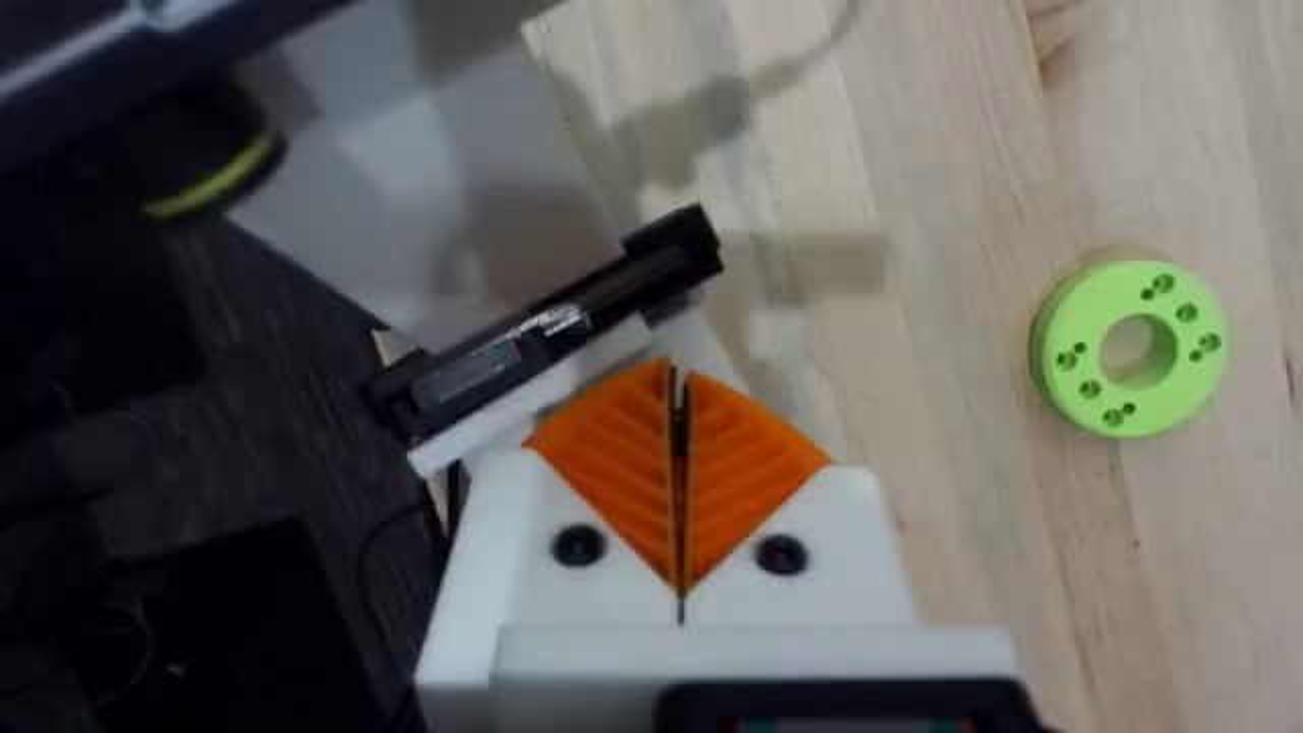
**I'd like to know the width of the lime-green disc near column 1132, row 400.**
roughly 90 millimeters

